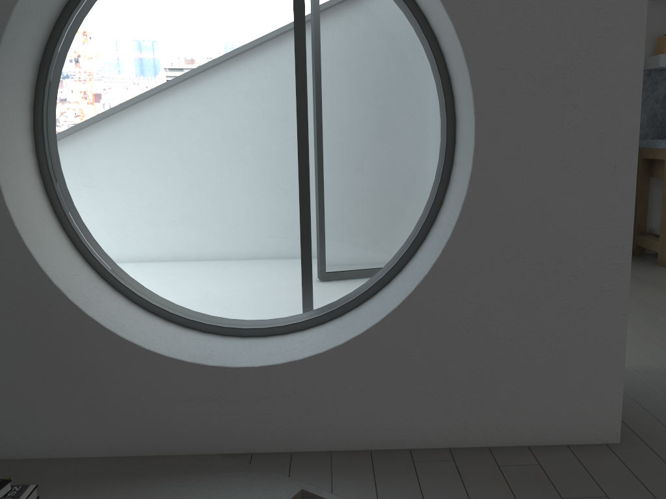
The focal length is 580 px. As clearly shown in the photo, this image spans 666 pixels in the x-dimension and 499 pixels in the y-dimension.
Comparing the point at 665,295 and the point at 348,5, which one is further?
the point at 348,5

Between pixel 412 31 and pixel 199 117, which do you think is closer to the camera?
pixel 199 117

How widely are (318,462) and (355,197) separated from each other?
47.2 metres

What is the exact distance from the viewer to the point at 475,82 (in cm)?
173

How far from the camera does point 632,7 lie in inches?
67.0

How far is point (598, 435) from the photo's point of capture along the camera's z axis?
6.30 ft

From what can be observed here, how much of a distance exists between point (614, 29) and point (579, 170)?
424mm

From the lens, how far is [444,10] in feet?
5.58

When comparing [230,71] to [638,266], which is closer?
[638,266]

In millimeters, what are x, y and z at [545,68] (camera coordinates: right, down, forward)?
(636, -491, 1727)

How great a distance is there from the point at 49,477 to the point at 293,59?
68.8 feet

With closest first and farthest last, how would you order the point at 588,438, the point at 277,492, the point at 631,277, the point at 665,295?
the point at 277,492 < the point at 588,438 < the point at 665,295 < the point at 631,277

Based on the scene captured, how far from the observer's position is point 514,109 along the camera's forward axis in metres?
1.74

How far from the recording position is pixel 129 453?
191 cm

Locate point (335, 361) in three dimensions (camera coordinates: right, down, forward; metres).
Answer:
(0.01, 0.42, 1.87)

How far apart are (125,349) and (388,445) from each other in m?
0.92

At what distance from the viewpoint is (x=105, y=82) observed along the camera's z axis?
3097 centimetres

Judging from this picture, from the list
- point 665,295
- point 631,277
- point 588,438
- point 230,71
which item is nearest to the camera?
point 588,438

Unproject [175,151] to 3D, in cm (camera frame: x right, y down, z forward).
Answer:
(-589, -303, 2153)

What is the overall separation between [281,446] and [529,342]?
879 millimetres

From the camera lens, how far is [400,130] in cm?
4807

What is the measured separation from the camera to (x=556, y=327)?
1858mm

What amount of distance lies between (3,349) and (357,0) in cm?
4802
